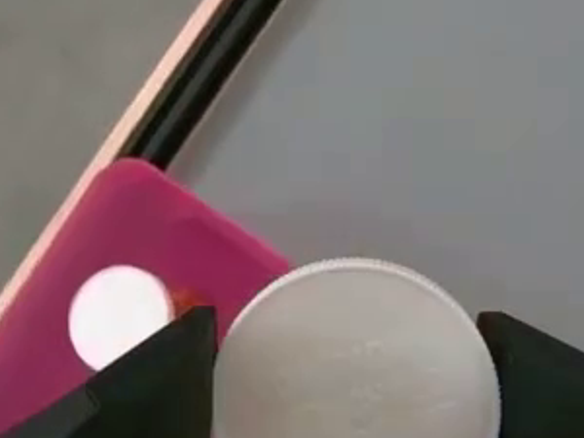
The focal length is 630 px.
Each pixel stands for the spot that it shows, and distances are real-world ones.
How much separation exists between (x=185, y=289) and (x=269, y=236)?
63 mm

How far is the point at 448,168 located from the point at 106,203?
0.17 m

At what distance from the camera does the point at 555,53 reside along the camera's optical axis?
1.026ft

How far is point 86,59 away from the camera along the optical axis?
1350 mm

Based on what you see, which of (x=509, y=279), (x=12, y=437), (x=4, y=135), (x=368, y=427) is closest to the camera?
(x=12, y=437)

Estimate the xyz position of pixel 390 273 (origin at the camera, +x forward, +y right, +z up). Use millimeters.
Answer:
(98, 15, -9)

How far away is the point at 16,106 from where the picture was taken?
137.2 centimetres

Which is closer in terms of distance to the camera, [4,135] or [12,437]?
[12,437]

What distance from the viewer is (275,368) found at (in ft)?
0.32

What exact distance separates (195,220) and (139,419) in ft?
0.69

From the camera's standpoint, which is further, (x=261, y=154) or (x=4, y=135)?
(x=4, y=135)

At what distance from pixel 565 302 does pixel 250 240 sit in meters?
0.15

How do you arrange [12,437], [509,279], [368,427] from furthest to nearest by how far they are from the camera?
1. [509,279]
2. [368,427]
3. [12,437]

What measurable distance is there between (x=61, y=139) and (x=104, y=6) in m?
0.30

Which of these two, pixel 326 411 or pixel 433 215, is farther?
pixel 433 215

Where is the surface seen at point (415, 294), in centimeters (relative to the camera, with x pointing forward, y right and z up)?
(9.7, 1.9, -1.2)

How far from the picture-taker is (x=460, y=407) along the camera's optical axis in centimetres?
9.4

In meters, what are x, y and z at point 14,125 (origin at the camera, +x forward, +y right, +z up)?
(1.363, -0.600, 0.201)

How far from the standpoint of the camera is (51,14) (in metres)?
1.40

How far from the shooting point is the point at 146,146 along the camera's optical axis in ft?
1.14

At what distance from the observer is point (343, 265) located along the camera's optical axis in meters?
0.10

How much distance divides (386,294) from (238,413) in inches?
1.17

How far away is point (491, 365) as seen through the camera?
0.10 metres
